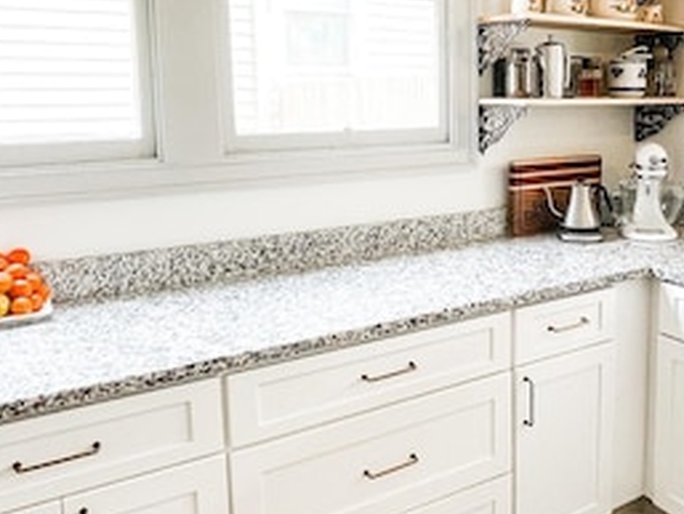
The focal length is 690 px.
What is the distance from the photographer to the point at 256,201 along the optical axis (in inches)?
80.9

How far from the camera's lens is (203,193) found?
6.54 feet

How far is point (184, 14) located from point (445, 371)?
1.15m

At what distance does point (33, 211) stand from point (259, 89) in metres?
0.65

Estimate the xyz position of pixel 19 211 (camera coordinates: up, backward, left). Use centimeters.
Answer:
(13, -183, 74)

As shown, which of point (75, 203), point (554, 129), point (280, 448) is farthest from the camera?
point (554, 129)

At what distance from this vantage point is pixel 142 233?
1.95 meters

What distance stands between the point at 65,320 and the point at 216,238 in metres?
0.45

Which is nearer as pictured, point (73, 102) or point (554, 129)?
point (73, 102)

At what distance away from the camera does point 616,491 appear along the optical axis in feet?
6.79

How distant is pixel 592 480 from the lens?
2.01 meters

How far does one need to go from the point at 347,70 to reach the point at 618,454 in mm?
1449

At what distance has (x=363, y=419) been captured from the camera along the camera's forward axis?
164 centimetres

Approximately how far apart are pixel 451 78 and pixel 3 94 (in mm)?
1247

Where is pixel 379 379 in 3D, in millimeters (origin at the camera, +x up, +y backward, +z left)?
(-273, -1638, -105)

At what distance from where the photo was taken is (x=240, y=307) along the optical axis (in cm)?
178

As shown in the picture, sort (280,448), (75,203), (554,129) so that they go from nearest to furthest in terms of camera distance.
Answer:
(280,448)
(75,203)
(554,129)

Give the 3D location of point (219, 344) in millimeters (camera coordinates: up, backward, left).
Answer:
(-169, -1514, 230)

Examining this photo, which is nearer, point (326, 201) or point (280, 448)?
point (280, 448)

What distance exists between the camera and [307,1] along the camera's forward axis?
2.05 meters

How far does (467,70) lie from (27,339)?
1.44 meters

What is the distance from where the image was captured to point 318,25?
2.08 meters

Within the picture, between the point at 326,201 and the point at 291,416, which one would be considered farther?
the point at 326,201
